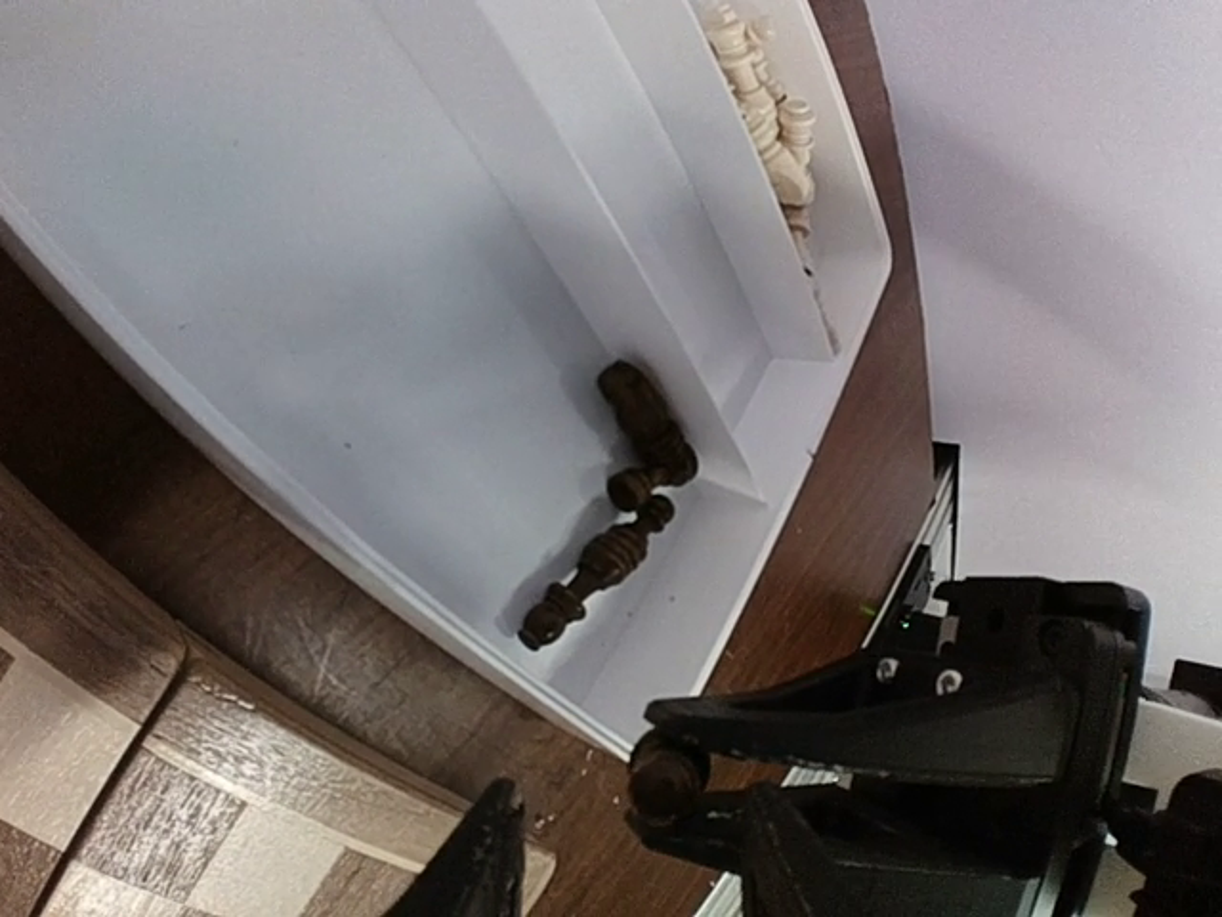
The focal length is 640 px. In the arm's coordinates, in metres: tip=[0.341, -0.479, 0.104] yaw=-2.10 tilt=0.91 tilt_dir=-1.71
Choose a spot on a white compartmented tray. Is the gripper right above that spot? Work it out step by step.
White compartmented tray: pixel (363, 234)
Where the gripper would land: (635, 810)
Gap right in the picture ≈ 0.002 m
Gap up in the picture ≈ 0.104 m
Picture right, in the arm's axes = (cos(yaw), sin(yaw)) = (cos(-2.10), sin(-2.10)) = (-0.505, -0.863)
Picture up, in the arm's axes = (-sin(yaw), cos(yaw)) = (0.863, -0.505)
Move = gap right * picture right + gap up * picture up = 0.002 * (-0.505, -0.863) + 0.104 * (0.863, -0.505) = (0.089, -0.054) m
Goal = tip + move = (0.341, -0.479) + (0.089, -0.054) = (0.430, -0.533) m
Distance to move = sqrt(0.089^2 + (-0.054)^2) = 0.104 m
Lined up (within 0.02 m)? 0.104 >= 0.02, so no
